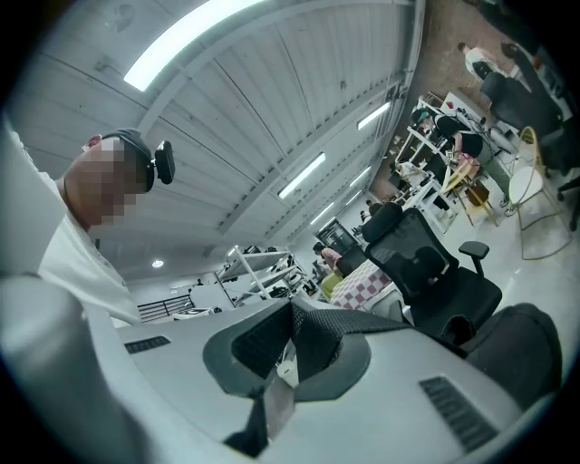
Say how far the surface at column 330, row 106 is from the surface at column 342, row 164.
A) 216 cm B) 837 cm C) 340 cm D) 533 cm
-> A
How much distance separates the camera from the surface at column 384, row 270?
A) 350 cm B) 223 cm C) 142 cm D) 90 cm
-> D
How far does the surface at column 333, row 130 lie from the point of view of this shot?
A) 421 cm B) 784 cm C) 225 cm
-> C
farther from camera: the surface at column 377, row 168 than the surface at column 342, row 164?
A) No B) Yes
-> B
